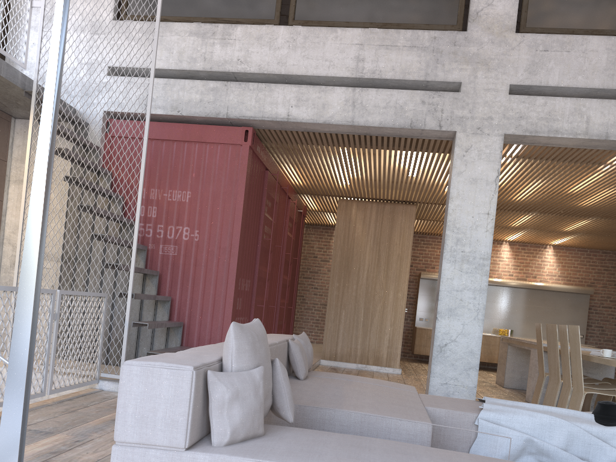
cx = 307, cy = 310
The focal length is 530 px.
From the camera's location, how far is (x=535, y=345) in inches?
310

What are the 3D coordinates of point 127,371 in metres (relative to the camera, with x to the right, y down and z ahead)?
(-0.77, 0.26, 2.25)

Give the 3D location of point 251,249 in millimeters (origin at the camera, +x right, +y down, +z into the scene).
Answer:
(-770, -828, 7145)

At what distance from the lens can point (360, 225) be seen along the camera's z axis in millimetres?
10040

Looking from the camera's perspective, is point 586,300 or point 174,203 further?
point 586,300

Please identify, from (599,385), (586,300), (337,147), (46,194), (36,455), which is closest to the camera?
(46,194)

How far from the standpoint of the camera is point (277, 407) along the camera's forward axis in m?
2.86

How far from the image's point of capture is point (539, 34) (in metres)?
5.89

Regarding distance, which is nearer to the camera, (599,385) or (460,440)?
(460,440)

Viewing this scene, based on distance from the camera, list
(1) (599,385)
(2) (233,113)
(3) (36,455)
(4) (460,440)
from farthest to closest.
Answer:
(2) (233,113) → (1) (599,385) → (4) (460,440) → (3) (36,455)

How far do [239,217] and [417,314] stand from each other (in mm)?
7910

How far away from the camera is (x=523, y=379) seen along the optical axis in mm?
9430

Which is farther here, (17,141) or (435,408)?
(17,141)

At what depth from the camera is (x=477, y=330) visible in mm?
5960

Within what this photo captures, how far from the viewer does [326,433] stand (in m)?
2.73

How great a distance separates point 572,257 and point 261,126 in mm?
9926

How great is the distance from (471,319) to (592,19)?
3.62 metres

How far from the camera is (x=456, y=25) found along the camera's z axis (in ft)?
20.0

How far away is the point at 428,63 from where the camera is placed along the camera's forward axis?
6053 millimetres

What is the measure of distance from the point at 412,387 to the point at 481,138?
3.02m

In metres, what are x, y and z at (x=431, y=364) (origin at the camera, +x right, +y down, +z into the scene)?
(1.42, 0.62, 6.08)

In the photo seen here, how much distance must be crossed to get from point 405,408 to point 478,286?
8.98ft

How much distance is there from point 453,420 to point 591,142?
3965 mm
